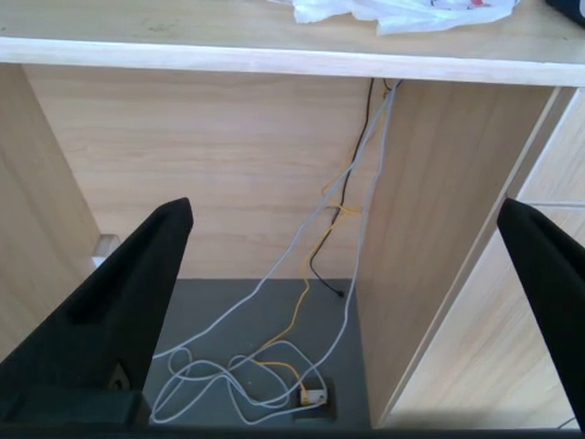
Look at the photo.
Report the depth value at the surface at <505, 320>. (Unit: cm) It's 56.1 cm away.
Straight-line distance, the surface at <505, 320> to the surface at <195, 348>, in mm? I get 856 mm.
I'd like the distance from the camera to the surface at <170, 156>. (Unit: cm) I'd estimate 97.6 cm.
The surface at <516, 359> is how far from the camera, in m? Roughly 0.650 m.
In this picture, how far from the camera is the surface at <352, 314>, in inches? Roughly 47.6 in.
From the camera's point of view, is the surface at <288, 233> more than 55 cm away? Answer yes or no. yes
